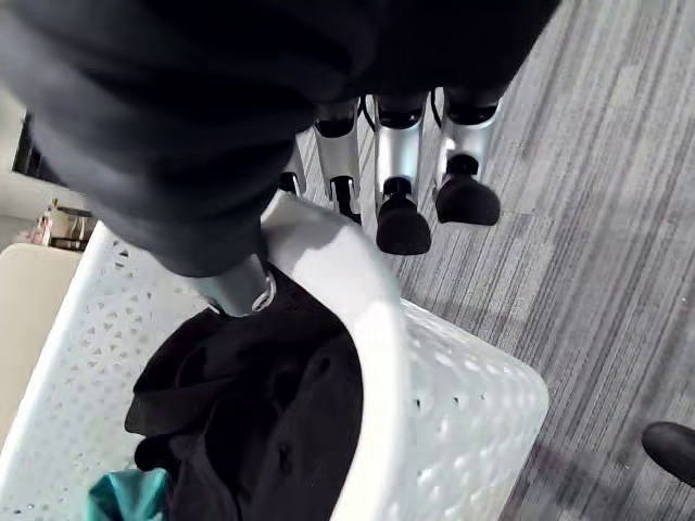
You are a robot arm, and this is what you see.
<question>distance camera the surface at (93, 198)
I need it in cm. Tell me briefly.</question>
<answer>About 6.0 centimeters from the camera.</answer>
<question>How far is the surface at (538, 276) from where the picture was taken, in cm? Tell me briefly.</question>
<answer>About 55.2 centimeters from the camera.</answer>
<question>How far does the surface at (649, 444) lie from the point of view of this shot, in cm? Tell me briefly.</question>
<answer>Looks like 41.9 centimeters.</answer>
